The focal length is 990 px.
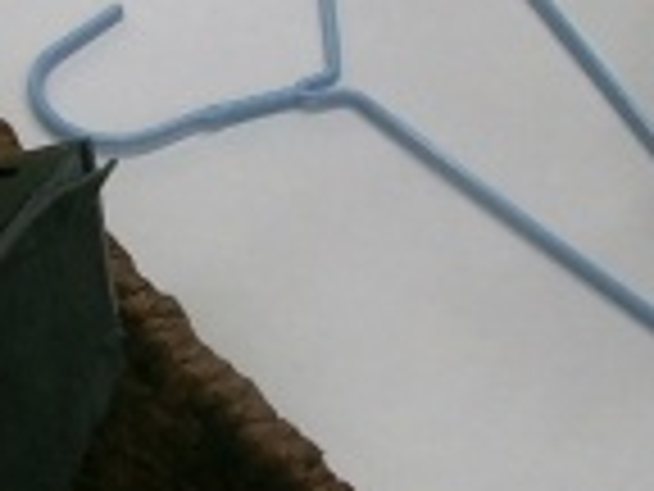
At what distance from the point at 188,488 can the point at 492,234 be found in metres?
0.189

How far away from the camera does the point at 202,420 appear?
0.421 feet

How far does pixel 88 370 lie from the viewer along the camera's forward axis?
0.347ft

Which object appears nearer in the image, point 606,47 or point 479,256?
point 479,256

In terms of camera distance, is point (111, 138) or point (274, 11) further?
point (274, 11)

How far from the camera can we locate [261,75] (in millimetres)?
336

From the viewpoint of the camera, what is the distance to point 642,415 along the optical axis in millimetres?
283

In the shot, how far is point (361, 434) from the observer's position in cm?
26.2

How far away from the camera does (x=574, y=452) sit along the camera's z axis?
0.891 ft

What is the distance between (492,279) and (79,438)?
0.215 m

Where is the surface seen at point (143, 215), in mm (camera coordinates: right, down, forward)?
(-53, -8, 291)

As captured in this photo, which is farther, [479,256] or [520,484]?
[479,256]

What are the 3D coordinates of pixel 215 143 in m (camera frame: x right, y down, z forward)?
(-0.034, -0.031, 0.313)

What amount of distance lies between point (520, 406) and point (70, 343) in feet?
0.649

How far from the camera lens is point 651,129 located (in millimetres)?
360

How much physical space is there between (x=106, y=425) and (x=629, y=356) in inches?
7.34

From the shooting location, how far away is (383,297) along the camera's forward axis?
0.291 metres
